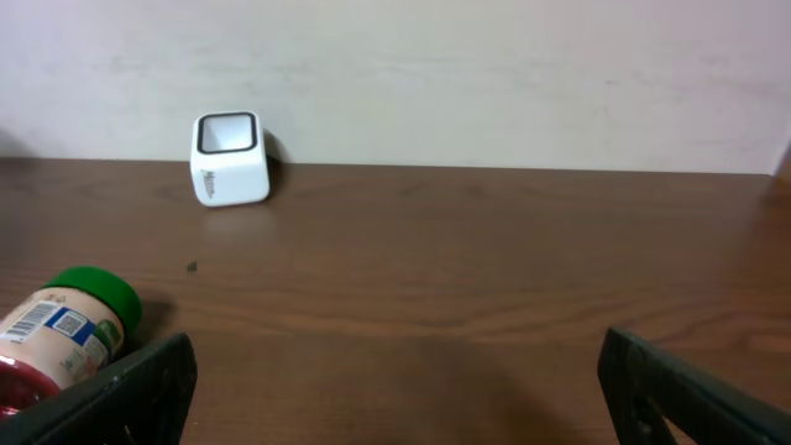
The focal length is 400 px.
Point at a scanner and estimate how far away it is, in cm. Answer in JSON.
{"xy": [229, 157], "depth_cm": 47.5}
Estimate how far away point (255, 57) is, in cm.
54.1
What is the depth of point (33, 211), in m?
0.49
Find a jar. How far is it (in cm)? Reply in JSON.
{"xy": [62, 328], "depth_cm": 24.4}
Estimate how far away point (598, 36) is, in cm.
50.2
